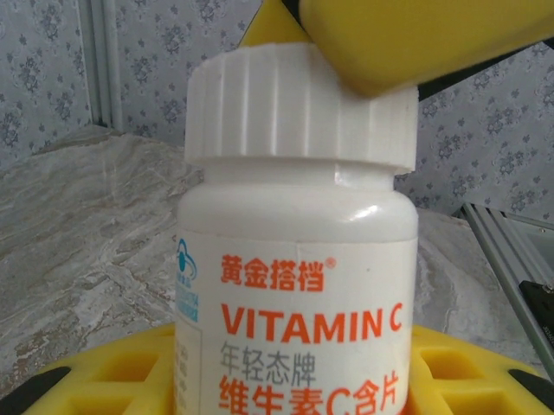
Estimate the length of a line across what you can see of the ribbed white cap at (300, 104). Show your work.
Actual span ≈ 4.0 cm
Edges: (187, 100), (416, 110)
Span in pixels = √((416 - 187)² + (110 - 100)²) = 229 px
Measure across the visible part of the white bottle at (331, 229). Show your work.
Actual span ≈ 4.1 cm
Edges: (177, 229), (416, 229)
Span in pixels = 416 - 177 = 239 px
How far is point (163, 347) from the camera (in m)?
0.07
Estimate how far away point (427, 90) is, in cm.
12.3
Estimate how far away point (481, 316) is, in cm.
41.0
